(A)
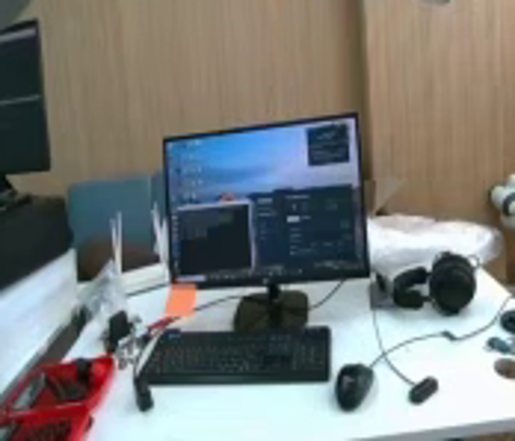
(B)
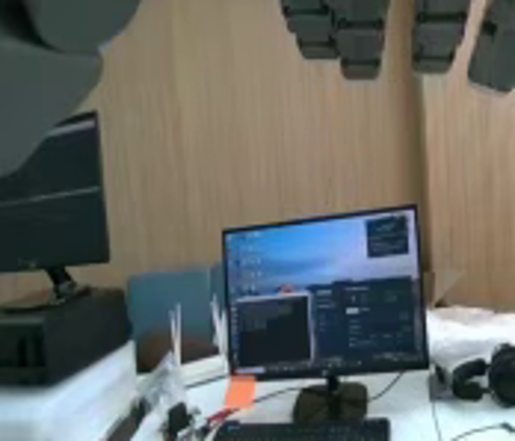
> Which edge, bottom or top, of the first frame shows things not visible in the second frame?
Bottom.
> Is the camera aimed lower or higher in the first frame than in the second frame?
Lower.
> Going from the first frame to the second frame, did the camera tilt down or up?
Up.
